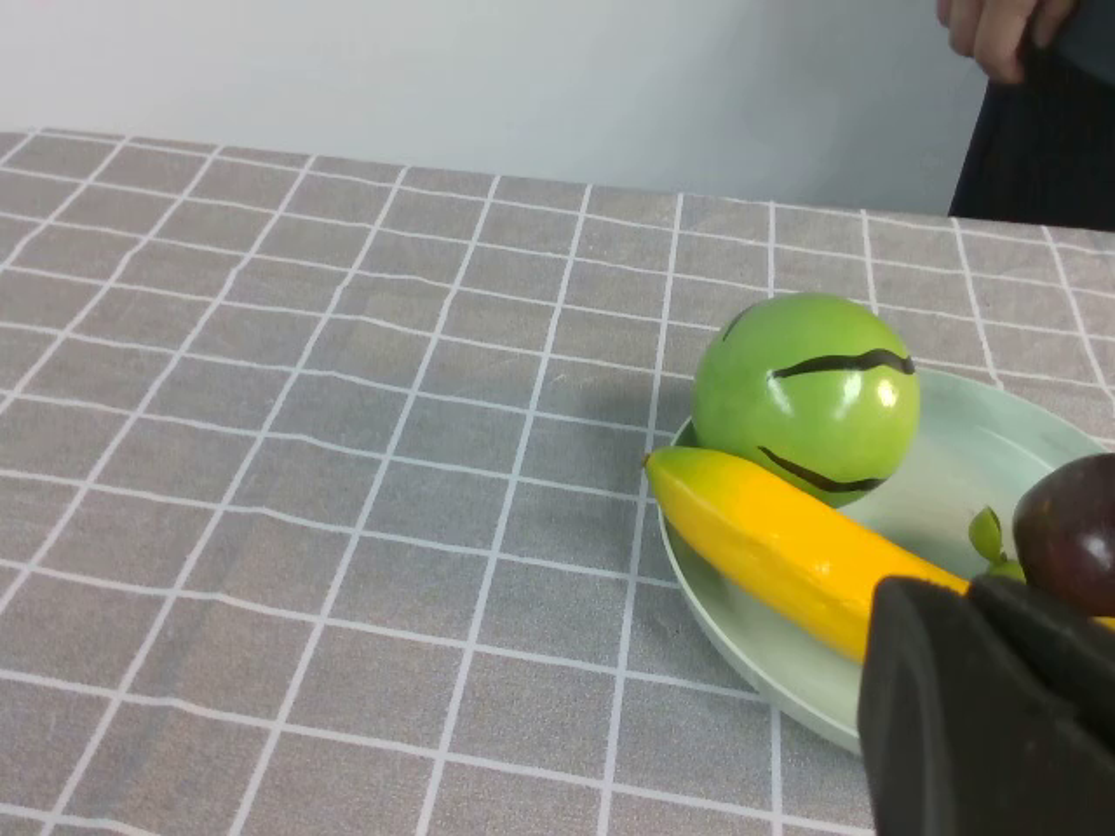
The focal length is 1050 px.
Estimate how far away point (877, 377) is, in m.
0.363
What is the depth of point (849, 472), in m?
0.365
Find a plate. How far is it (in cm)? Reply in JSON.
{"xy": [985, 443], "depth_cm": 43.2}
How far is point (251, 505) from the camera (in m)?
0.394
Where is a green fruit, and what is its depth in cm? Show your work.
Position in the image: (807, 391)
Edges: (711, 343), (914, 436)
Size in the image = √((914 - 711)² + (436 - 343)²) = 223 px
Real size ≈ 7.8 cm
Distance = focal length · real size / size in the image = 1050 · 7.8 / 223 = 36.7 cm
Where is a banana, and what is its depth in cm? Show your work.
Position in the image: (772, 539)
Edges: (763, 601), (818, 502)
Size in the image = √((818 - 763)² + (601 - 502)²) = 113 px
Real size ≈ 3.8 cm
Distance = focal length · real size / size in the image = 1050 · 3.8 / 113 = 35.3 cm
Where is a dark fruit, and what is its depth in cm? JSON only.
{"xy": [1067, 514], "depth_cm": 34.1}
